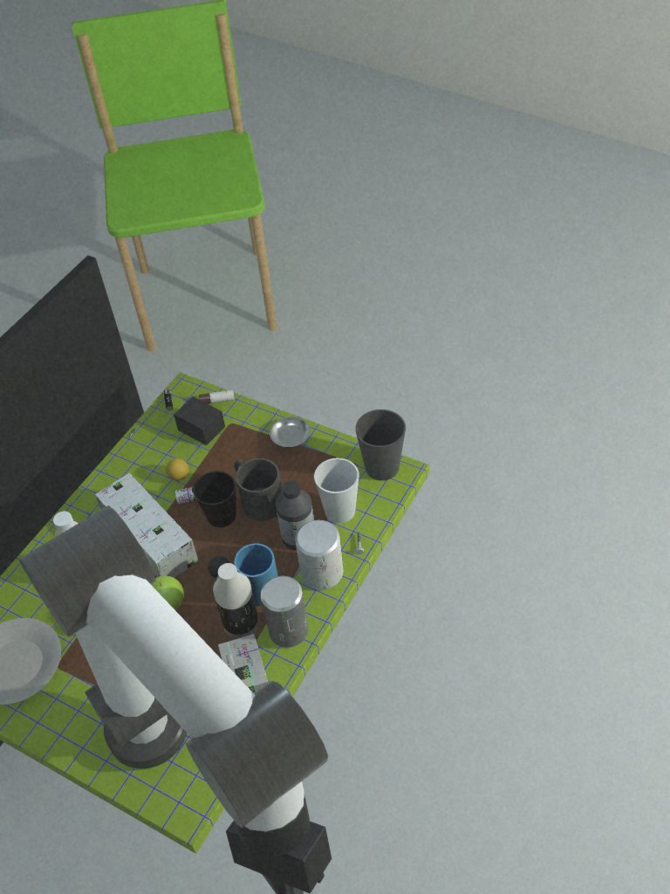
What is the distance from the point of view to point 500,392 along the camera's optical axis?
9.291 feet

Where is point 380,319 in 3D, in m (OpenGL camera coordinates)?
(0.143, 0.398, -3.066)

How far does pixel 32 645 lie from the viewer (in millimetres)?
1657

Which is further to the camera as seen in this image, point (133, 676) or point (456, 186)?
point (456, 186)

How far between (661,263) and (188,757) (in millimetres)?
2328

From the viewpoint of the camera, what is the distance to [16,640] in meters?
1.67

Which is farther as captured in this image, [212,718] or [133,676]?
[133,676]

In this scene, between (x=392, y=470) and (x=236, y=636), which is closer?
(x=236, y=636)

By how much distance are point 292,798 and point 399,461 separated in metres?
0.93

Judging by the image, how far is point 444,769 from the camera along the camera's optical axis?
2.12m

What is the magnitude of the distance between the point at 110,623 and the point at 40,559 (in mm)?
96

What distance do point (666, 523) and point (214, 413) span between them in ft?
4.11

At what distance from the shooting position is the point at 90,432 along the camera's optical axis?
2126 millimetres

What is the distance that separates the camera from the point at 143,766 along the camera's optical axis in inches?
58.95

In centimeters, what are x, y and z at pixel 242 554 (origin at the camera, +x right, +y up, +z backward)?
(-15.5, -18.2, -166.0)

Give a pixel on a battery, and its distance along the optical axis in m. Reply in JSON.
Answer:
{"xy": [217, 396], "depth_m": 1.987}

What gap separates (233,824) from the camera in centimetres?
104.3

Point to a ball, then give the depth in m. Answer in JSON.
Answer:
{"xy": [177, 469], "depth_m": 1.844}

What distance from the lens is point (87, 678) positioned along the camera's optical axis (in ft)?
5.30
